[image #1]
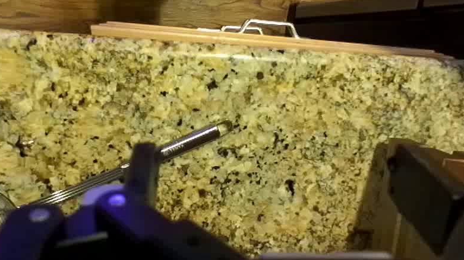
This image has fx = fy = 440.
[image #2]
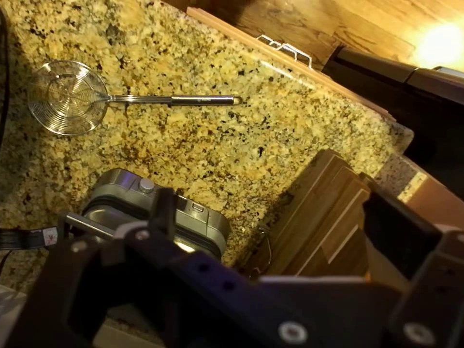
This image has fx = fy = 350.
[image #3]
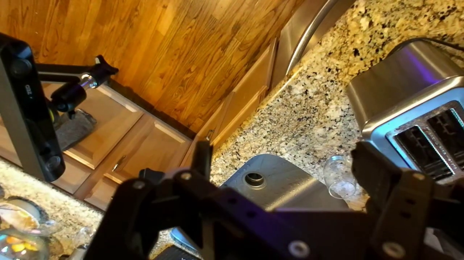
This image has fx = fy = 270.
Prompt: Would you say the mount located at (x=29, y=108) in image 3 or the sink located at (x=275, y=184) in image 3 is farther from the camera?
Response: The sink.

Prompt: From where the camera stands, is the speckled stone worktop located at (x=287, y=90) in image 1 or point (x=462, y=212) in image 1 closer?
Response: Point (x=462, y=212) in image 1.

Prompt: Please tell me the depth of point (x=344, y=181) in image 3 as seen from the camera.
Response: 79.0 centimetres.

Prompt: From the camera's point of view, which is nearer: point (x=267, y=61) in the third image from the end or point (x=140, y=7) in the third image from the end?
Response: Point (x=267, y=61) in the third image from the end.

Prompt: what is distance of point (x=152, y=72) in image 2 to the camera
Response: 66.5 centimetres.

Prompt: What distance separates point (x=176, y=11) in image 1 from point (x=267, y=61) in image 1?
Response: 95.3 centimetres.

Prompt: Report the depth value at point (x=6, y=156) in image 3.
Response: 113.1 centimetres.

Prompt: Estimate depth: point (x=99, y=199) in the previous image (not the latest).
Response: 66.7 centimetres.

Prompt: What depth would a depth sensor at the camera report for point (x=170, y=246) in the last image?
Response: 127.2 centimetres.

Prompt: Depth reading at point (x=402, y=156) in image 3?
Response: 50.8 centimetres.

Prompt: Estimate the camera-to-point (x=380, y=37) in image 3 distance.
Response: 57.1 centimetres.

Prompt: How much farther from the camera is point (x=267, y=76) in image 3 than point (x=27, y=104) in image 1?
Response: 54.4 centimetres.

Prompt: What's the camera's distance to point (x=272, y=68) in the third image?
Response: 108.1 centimetres.

